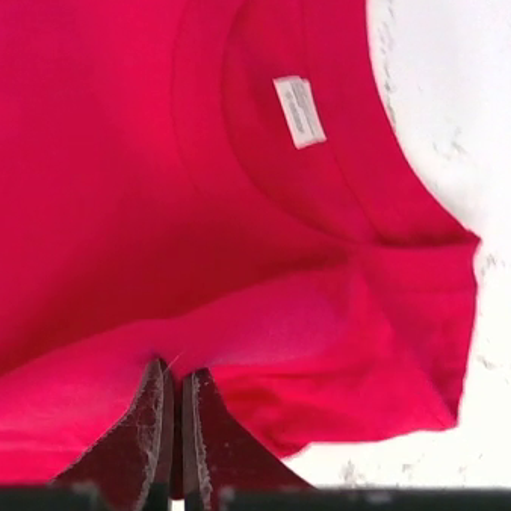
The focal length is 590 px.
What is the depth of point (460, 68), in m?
0.25
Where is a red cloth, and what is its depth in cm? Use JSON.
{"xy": [6, 174], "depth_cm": 24.2}
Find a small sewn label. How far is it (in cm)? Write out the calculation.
Position in the image: (292, 89)
Edge pixels: (289, 76), (310, 144)
Apparent span = √((310 − 289)² + (144 − 76)²) = 71 px
True span ≈ 2.8 cm
Distance = focal length × true span / apparent span = 590 × 2.8 / 71 = 23.3 cm
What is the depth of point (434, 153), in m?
0.25
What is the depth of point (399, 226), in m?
0.26
